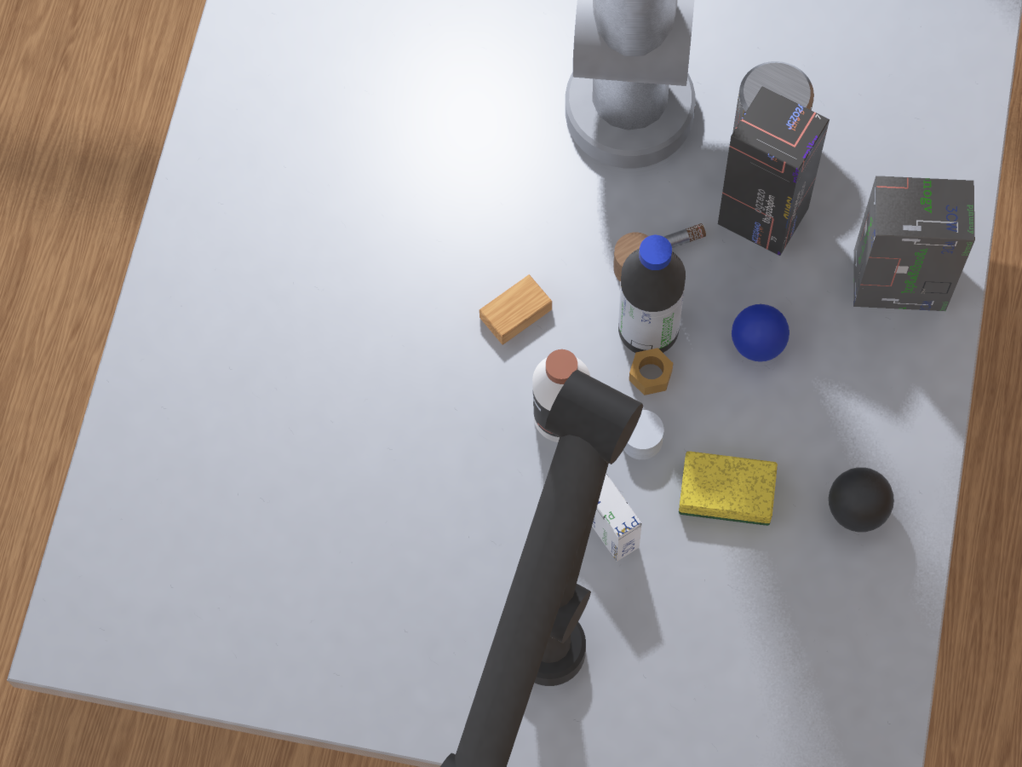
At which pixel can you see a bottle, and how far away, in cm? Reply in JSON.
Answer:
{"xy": [651, 296], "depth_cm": 198.9}

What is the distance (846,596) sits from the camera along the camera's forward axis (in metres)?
2.016

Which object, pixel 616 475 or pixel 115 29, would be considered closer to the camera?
pixel 616 475

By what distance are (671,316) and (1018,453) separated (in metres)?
1.052

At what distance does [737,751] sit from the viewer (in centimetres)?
196.4

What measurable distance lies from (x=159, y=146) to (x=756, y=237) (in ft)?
4.163

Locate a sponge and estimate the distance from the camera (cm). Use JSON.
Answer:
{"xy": [728, 488], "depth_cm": 203.2}

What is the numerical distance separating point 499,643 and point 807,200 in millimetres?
718

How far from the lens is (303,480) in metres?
2.073

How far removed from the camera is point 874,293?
2.094m

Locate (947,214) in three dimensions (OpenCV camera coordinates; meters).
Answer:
(0.407, -0.158, 1.981)

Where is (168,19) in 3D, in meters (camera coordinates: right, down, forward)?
(-0.519, -0.551, 3.213)

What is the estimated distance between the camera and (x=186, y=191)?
7.196 feet

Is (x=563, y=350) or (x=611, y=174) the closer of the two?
(x=563, y=350)

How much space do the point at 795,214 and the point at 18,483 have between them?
1.314 metres

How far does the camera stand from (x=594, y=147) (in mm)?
2167

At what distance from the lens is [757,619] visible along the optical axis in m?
2.010

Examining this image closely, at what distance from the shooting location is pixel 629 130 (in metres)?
2.168

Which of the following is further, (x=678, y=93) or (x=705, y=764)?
(x=678, y=93)
